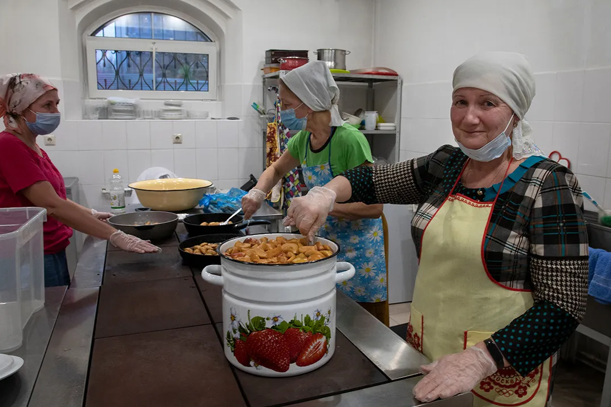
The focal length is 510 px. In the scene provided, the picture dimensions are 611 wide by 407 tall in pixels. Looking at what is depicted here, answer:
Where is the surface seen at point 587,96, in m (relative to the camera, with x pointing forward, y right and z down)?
(2.73, 1.52, -0.58)

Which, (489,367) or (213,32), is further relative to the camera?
(213,32)

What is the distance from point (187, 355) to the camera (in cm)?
120

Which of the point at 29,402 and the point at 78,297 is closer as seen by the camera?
the point at 29,402

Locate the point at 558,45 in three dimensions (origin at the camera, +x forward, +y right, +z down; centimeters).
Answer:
(288, 144, -90)

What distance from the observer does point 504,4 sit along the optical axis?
3.27m

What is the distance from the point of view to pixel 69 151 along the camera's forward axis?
4.07 meters

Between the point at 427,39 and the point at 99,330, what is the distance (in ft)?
11.4

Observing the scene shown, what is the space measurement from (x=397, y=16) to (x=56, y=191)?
3.30m

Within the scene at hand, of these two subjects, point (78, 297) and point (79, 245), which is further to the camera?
point (79, 245)

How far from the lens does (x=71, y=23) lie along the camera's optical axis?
13.6ft

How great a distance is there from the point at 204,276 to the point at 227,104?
359 centimetres

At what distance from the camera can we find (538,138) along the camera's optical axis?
3032 millimetres

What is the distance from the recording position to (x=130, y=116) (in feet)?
14.0

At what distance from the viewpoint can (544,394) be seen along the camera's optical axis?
1.29 meters

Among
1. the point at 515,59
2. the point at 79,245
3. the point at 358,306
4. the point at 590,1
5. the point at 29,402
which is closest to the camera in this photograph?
the point at 29,402

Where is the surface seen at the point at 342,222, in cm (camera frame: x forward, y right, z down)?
(218, 16, 8)

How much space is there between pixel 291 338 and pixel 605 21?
2.51 metres

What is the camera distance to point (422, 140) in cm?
410

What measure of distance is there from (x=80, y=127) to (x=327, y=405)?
369 centimetres

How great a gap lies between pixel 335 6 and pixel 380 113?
3.44ft

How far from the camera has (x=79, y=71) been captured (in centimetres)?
427

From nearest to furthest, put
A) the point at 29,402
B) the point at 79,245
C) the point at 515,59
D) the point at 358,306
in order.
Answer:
1. the point at 29,402
2. the point at 515,59
3. the point at 358,306
4. the point at 79,245
